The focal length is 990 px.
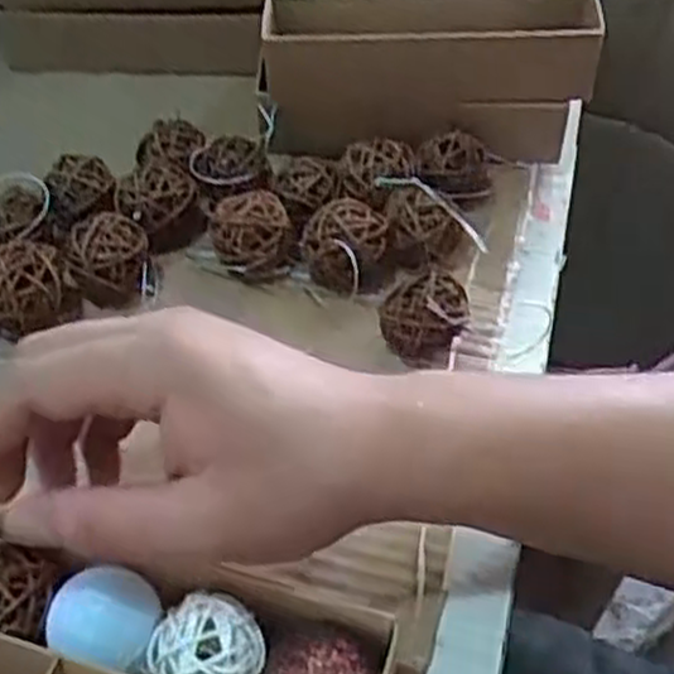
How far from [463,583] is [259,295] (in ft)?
0.551

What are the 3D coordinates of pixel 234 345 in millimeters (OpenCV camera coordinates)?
(-33, 3, 314)

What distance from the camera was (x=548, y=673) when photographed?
1.530 feet

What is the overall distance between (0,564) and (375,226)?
0.220 meters

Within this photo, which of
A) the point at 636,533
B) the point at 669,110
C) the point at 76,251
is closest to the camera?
the point at 636,533

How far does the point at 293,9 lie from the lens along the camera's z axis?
0.495m

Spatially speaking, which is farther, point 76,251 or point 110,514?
point 76,251

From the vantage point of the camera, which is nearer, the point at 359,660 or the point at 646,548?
the point at 359,660

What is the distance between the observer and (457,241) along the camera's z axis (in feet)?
1.534

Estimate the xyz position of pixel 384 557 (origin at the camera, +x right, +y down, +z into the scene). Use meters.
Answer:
(0.018, 0.084, 0.382)

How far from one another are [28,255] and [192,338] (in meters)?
0.160

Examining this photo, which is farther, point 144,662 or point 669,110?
point 669,110

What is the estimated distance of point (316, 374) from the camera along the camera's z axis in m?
0.327

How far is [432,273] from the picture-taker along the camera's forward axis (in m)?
0.431

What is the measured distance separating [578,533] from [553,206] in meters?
0.225

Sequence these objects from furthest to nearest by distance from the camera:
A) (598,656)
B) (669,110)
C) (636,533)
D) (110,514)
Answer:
(669,110) → (598,656) → (636,533) → (110,514)

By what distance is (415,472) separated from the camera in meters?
0.321

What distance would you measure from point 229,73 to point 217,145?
0.095m

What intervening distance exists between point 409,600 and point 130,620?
0.339 ft

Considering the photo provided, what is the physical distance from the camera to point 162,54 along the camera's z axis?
0.563 metres

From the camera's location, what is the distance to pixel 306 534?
0.312m

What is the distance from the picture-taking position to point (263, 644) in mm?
326

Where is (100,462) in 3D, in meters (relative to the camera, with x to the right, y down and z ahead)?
(-0.087, 0.046, 0.360)
